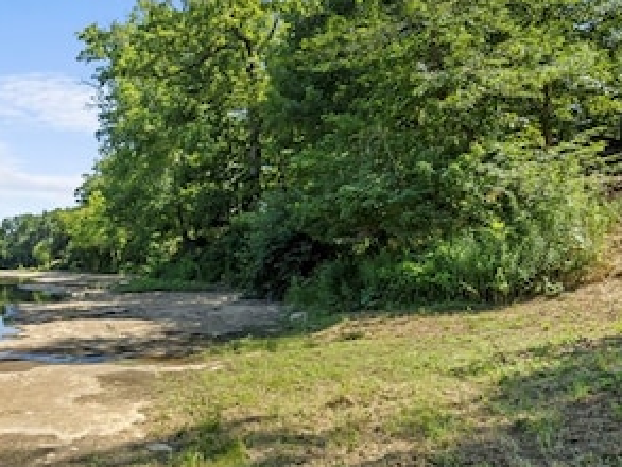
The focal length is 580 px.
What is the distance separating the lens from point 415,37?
398 inches

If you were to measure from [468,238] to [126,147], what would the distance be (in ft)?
51.3

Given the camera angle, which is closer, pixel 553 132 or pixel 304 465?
pixel 304 465

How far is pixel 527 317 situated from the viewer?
24.0ft

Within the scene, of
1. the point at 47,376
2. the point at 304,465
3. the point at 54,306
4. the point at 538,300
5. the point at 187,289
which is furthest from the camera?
the point at 187,289

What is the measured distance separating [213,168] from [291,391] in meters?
17.8

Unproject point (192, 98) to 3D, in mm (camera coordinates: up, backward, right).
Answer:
(4325, -18552, -3927)

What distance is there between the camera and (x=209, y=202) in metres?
21.9

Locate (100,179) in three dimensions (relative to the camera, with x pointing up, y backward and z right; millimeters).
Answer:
(3056, -30449, -11667)

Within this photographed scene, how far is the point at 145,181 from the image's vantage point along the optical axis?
21.2 metres

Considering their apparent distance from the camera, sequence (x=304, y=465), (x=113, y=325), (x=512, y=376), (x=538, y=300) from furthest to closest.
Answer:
(x=113, y=325) → (x=538, y=300) → (x=512, y=376) → (x=304, y=465)

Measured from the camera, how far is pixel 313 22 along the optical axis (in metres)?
15.2

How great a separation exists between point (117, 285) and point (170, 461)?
2385 cm

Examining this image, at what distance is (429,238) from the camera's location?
10.6 meters

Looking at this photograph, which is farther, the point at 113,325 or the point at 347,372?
the point at 113,325

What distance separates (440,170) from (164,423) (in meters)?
6.74

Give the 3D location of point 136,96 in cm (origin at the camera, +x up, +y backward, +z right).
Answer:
(546, -2243, -699)

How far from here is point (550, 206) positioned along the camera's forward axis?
365 inches

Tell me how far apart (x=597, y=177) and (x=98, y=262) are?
48.9 m

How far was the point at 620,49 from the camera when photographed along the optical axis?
38.3ft

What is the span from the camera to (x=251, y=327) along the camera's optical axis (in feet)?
32.9

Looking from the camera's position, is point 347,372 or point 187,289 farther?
point 187,289

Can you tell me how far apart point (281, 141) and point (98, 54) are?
9992 mm
